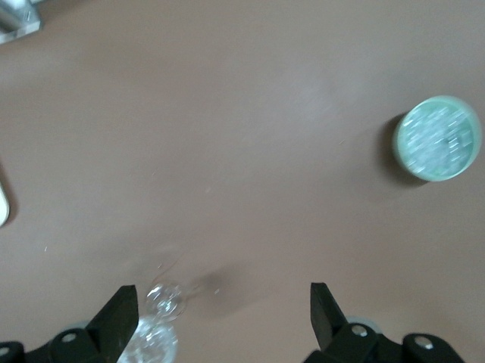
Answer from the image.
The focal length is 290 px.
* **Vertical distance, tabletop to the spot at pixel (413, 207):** 0 centimeters.
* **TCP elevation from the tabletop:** 35 centimeters.
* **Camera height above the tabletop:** 51 centimeters.
